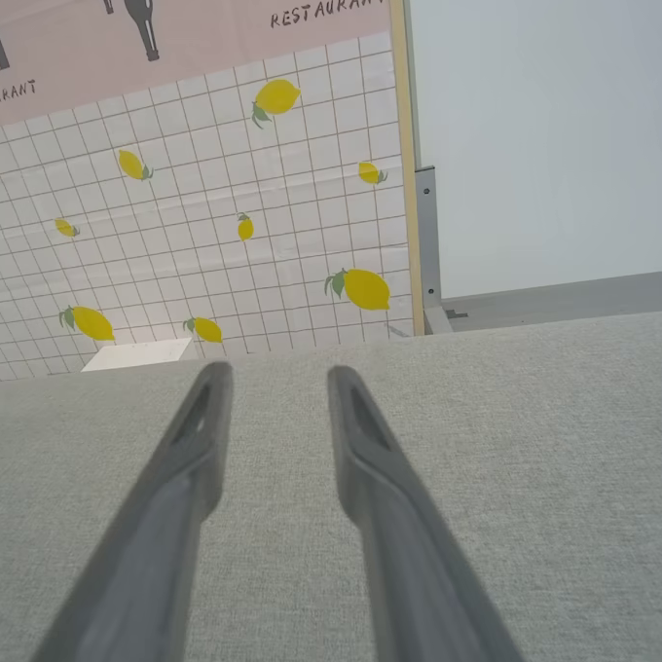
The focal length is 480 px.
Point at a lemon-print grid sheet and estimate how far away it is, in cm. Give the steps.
Pixel: (94, 243)
Opposite edges: (92, 103), (145, 341)
Span in pixels = √((145 − 92)² + (341 − 103)²) = 244 px
Physical span ≈ 45.1 cm
Distance = focal length × physical span / span in pixels = 480 × 45.1 / 244 = 88.7 cm
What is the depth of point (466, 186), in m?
0.912
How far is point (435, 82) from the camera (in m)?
0.839
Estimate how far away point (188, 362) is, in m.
0.444
